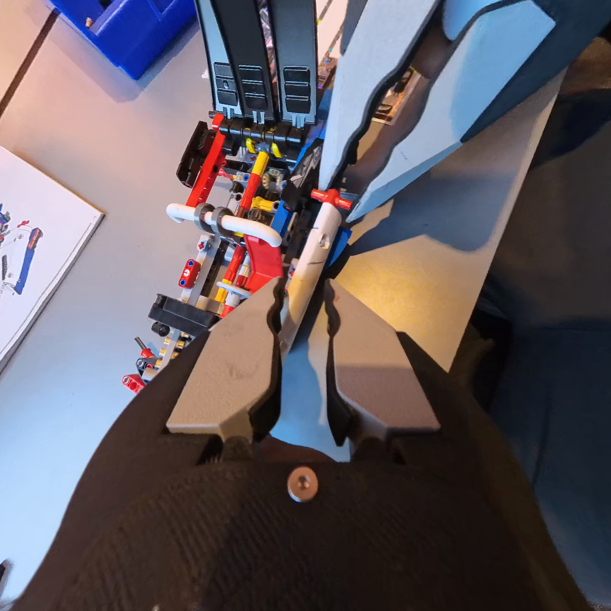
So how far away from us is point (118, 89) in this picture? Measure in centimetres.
28.6 cm from the camera.
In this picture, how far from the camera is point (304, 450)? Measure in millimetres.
Maybe 168 mm.
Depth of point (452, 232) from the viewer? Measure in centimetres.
I'd say 17.6 cm.
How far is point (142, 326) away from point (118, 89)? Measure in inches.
It comes to 10.8 in.
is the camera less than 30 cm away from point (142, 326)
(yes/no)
yes
